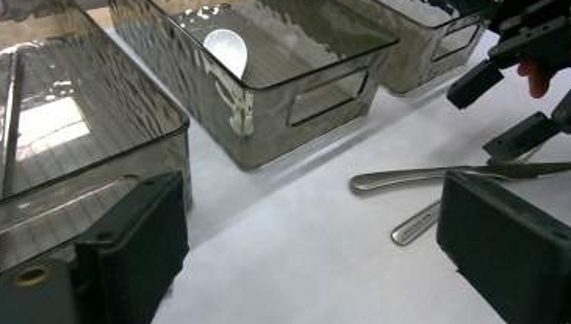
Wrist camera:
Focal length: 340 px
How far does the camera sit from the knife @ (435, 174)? Close to 11.1 in.
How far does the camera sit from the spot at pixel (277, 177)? Close to 10.3 in.
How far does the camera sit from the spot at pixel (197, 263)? Close to 8.1 in.
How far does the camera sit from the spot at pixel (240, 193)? Close to 9.7 in.
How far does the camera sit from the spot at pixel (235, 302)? Close to 7.6 in.
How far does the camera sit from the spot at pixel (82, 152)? Close to 9.8 in.
